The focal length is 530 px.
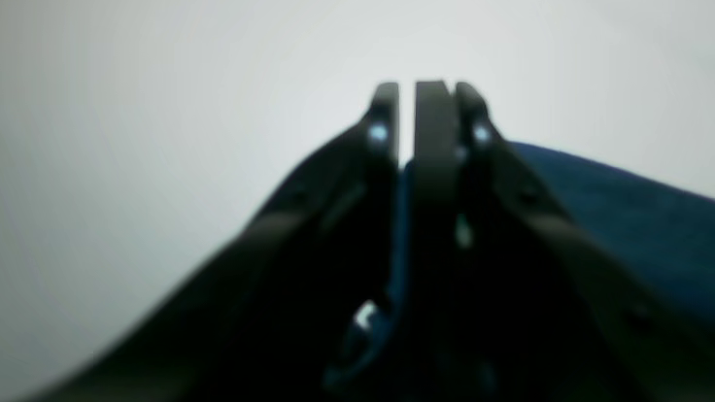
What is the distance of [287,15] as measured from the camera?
0.282m

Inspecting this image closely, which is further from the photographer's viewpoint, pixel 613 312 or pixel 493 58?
pixel 493 58

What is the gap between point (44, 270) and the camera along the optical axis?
237 mm

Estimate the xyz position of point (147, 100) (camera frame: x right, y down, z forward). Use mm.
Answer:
(-102, -50, 267)

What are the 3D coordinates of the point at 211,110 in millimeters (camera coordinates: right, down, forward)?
(-70, -45, 261)

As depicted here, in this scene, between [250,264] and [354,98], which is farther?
[354,98]

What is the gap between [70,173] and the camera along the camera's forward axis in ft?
0.836

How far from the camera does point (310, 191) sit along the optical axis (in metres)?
0.089

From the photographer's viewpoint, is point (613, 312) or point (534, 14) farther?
point (534, 14)

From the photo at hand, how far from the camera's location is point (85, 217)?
0.245m

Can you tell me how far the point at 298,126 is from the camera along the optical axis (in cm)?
25.3

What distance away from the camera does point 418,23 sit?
0.889 ft

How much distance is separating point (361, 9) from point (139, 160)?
13.5cm

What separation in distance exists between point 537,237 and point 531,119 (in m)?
0.177

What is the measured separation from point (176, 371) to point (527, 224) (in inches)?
2.06

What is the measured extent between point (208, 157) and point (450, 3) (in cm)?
14.8

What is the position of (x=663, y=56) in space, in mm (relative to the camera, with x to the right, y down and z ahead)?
(156, -73, 248)

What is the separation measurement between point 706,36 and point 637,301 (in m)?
0.256

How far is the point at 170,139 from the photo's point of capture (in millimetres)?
257

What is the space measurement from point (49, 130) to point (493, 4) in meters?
0.231

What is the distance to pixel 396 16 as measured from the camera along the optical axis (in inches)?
10.79
